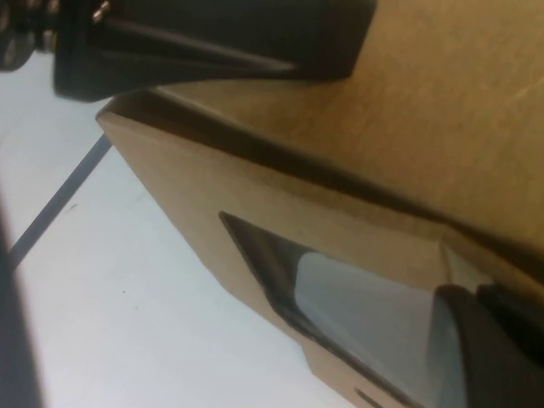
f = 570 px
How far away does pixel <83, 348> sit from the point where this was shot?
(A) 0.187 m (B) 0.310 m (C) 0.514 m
(C) 0.514 m
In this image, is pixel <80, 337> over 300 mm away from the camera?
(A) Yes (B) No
(A) Yes
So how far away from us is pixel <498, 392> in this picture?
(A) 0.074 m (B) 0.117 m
(A) 0.074 m
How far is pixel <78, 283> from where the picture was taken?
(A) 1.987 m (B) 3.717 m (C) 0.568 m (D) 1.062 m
(C) 0.568 m
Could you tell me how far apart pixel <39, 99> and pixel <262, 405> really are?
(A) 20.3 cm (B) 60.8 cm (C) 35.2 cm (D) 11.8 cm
(B) 60.8 cm
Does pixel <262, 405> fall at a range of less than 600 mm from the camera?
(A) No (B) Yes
(B) Yes
